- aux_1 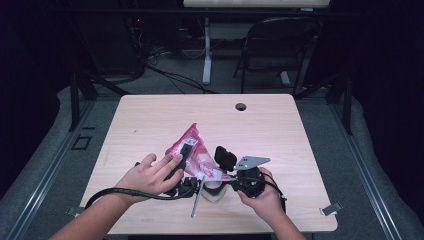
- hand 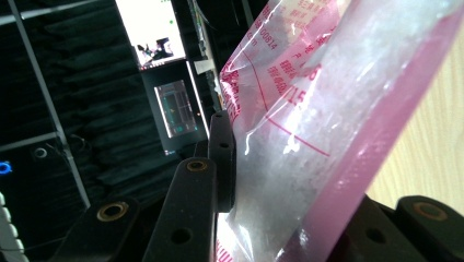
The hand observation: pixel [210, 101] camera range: 1.6 metres
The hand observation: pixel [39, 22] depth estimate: 2.0 metres
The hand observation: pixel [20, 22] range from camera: 2.0 metres
